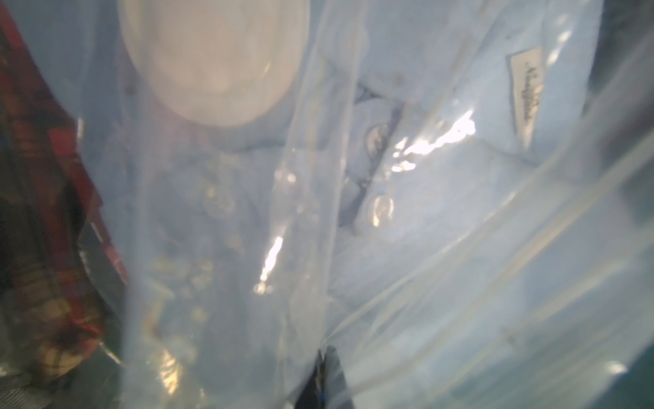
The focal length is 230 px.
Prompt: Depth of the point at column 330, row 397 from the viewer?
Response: 67 millimetres.

